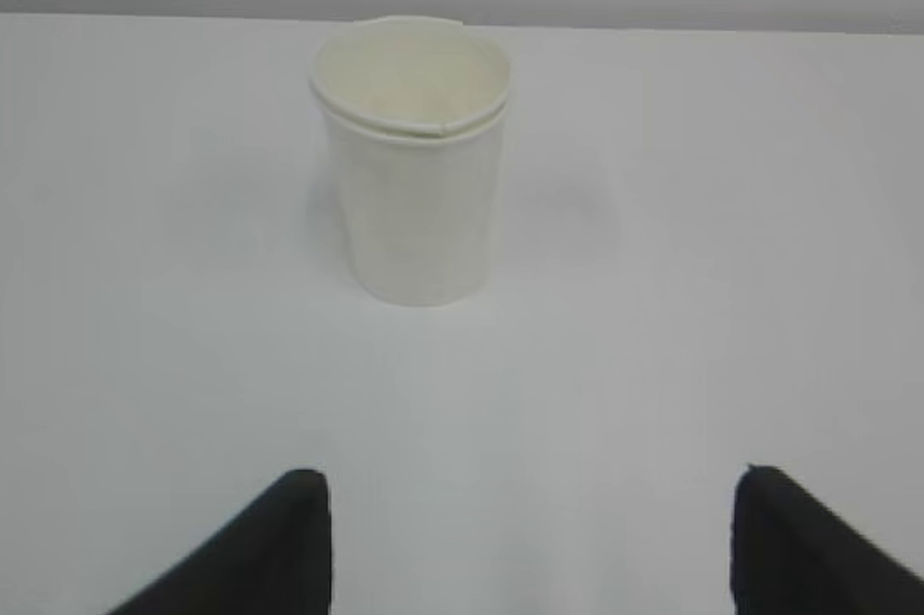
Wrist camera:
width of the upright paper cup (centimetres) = 5.5
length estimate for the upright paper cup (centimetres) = 10.5
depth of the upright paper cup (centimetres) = 26.6
